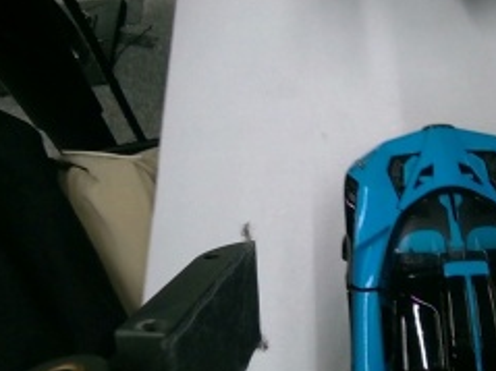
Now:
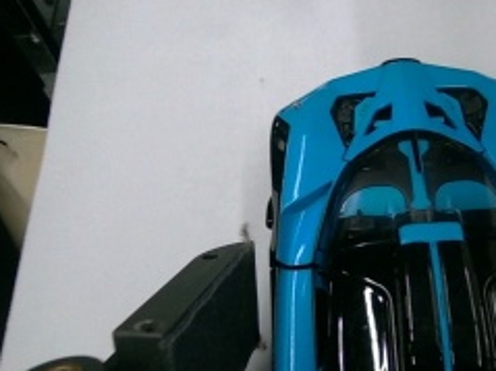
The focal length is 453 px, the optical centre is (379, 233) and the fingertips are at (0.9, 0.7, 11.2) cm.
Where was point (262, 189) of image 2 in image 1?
[328, 225]
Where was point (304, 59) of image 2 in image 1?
[357, 117]
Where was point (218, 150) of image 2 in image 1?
[292, 192]
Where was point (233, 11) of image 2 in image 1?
[299, 76]
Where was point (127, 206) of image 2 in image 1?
[223, 236]
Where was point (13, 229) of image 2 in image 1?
[96, 244]
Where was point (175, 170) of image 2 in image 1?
[259, 209]
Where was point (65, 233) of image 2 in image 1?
[177, 256]
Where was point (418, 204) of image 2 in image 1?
[454, 244]
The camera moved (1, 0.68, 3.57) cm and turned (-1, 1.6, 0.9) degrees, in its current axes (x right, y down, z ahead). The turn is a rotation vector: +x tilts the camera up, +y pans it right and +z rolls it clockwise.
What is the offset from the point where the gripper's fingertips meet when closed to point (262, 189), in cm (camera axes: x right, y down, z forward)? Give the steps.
In image 1: (328, 225)
Lens distortion: small
Without the rotation = (328, 225) rotated by (1, -1.6, -0.9) degrees = (315, 218)
Parallax in x = 315 − 262 = 53 px
Pixels from centre = 315 − 379 = -64 px
Depth = (focal length × move right − pixels from centre × move ahead) ÷ parallax = (453 × 1 − (-64) × 3.57) ÷ 53 = (453 − (-228.48)) ÷ 53 = 681.48 ÷ 53 = 12.9 cm
Right of the camera = (x − centre x) × depth ÷ focal length = (262 − 379) × 12.9 ÷ 453 = -3.3 cm
Down from the camera = (y − centre y) × depth ÷ focal length = (189 − 233) × 12.9 ÷ 453 = -1.3 cm
Offset = (right, down, depth) − fingertips = (-3.3, -1.3, 12.9) − (0.9, 0.7, 11.2) = (-4.2, -2.0, 1.7) cm
Would closing now pinch that exact spot? no
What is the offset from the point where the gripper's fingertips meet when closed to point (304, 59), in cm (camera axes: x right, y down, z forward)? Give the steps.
In image 1: (357, 117)
Lens distortion: small
Without the rotation = (357, 117) rotated by (1, -1.6, -0.9) degrees = (342, 109)
Parallax in y = 109 − 59 = 50 px
Pixels from centre = 109 − 233 = -124 px
Depth = (focal length × move down − pixels from centre × move ahead) ÷ parallax = (453 × 0.68 − (-124) × 3.57) ÷ 50 = (308.04 − (-442.68)) ÷ 50 = 750.72 ÷ 50 = 15.0 cm
Right of the camera = (x − centre x) × depth ÷ focal length = (304 − 379) × 15.0 ÷ 453 = -2.5 cm
Down from the camera = (y − centre y) × depth ÷ focal length = (59 − 233) × 15.0 ÷ 453 = -5.8 cm
Offset = (right, down, depth) − fingertips = (-2.5, -5.8, 15.0) − (0.9, 0.7, 11.2) = (-3.4, -6.5, 3.8) cm
Would closing now pinch that exact spot? no
